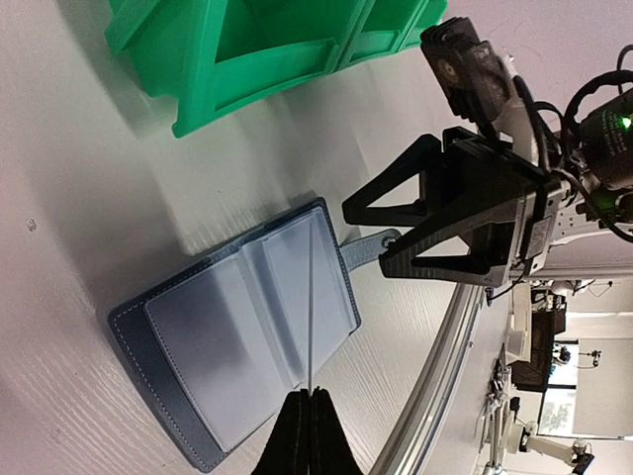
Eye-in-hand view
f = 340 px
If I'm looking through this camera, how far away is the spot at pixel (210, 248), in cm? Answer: roughly 16.6 cm
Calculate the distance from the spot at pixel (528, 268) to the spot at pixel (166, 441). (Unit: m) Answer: roughly 0.223 m
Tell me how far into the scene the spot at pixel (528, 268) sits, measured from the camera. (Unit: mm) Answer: roughly 174 mm
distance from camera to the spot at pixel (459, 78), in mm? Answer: roughly 148 mm
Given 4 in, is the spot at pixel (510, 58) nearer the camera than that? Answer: no
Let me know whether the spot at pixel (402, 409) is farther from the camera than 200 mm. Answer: yes
